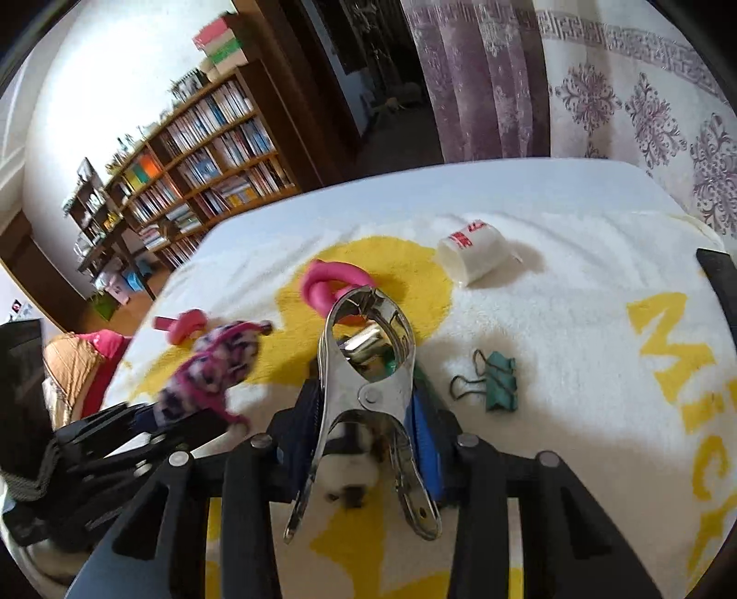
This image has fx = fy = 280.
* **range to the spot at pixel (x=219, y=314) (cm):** 27.8
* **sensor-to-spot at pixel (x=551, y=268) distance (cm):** 17.9
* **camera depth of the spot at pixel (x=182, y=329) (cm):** 24.1
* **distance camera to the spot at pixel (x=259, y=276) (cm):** 29.8
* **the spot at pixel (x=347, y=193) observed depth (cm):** 37.6
